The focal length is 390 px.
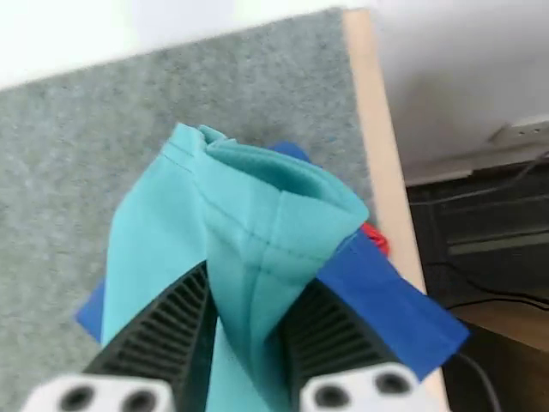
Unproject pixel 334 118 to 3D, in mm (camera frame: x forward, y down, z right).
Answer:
(261, -55, 44)

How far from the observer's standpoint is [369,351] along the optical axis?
86 millimetres

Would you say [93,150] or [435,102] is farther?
[435,102]

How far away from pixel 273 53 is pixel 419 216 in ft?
2.956

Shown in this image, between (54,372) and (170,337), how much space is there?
25.2 cm

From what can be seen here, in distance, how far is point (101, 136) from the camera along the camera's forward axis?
296 mm

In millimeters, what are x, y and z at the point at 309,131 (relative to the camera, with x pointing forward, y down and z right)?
(264, -47, 27)

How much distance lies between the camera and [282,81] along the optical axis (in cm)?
27.2

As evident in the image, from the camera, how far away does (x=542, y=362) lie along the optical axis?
0.398 metres

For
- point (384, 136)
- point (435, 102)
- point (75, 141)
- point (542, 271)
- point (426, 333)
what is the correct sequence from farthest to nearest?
point (542, 271) > point (435, 102) > point (75, 141) > point (384, 136) > point (426, 333)

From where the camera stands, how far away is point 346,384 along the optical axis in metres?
0.074

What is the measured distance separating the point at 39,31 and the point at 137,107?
0.080 meters

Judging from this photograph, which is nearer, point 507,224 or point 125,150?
point 125,150

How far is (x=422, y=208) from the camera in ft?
3.500

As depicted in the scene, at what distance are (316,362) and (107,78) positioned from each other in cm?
28.6

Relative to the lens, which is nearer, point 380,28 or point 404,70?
point 380,28

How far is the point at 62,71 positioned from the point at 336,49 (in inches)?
8.42

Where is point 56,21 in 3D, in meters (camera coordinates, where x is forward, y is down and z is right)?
(0.263, -0.121, -0.144)

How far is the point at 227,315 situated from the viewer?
0.114 metres

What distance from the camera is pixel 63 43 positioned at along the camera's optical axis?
0.283 metres

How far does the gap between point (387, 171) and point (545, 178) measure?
998 mm

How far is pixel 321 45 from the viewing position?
268 millimetres

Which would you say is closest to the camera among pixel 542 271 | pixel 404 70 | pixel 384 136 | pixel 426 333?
pixel 426 333
